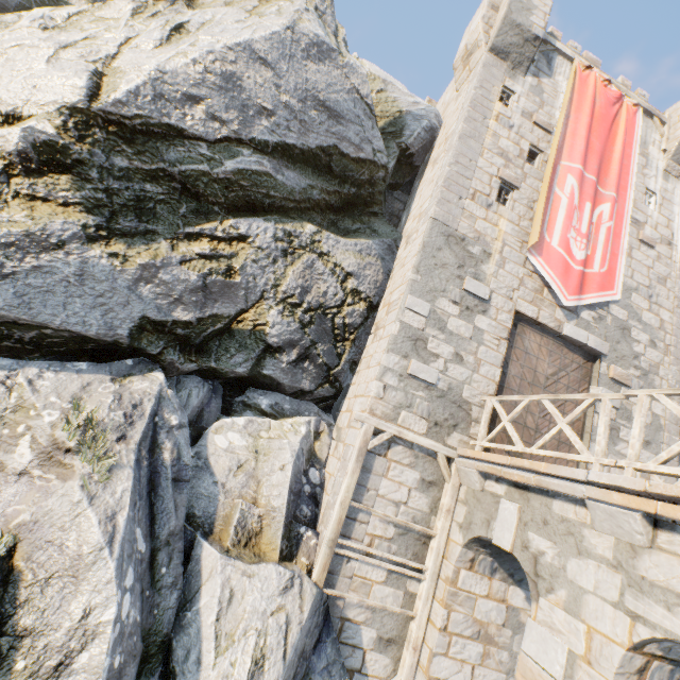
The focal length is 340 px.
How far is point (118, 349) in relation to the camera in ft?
22.7

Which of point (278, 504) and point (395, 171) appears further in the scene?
point (395, 171)

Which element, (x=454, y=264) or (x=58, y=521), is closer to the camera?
(x=58, y=521)

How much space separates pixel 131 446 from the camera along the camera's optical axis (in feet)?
17.7

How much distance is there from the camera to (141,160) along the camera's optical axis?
679 cm

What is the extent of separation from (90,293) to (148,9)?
8552mm

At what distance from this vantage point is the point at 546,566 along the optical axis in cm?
496

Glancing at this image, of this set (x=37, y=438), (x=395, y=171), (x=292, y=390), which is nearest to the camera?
(x=37, y=438)

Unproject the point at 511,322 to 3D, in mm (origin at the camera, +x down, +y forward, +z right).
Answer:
(-455, 8828, 4455)

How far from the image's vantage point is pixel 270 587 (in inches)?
211

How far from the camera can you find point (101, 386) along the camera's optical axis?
19.7 ft

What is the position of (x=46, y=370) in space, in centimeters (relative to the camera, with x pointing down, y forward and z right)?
(51, 575, -497)

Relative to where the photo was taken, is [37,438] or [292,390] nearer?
[37,438]

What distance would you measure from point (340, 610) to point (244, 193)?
9.00m

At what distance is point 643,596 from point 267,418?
22.1 feet

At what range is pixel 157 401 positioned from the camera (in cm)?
621

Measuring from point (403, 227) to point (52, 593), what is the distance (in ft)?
36.9

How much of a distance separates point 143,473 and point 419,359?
5.78 m

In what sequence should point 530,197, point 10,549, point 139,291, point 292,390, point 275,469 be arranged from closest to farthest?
1. point 10,549
2. point 139,291
3. point 275,469
4. point 292,390
5. point 530,197

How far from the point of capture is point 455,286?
8.57 metres

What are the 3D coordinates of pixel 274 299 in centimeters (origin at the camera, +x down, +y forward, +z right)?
(-98, 813, -156)

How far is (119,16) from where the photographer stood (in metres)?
8.73

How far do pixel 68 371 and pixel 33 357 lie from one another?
4.57 ft
